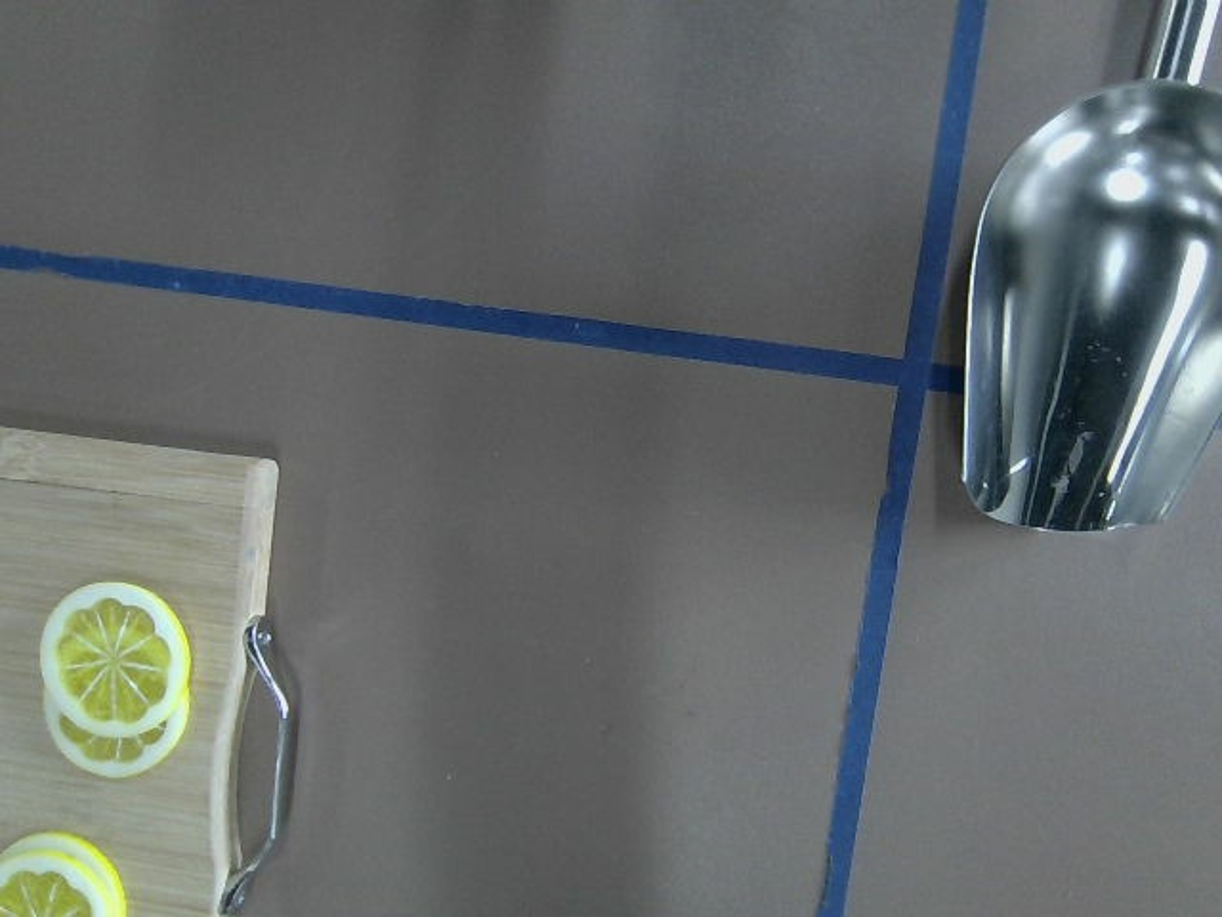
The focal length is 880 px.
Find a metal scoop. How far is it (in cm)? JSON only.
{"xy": [1093, 405], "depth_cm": 29.4}
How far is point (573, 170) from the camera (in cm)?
33.3
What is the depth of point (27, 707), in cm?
34.3
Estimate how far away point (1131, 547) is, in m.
0.32
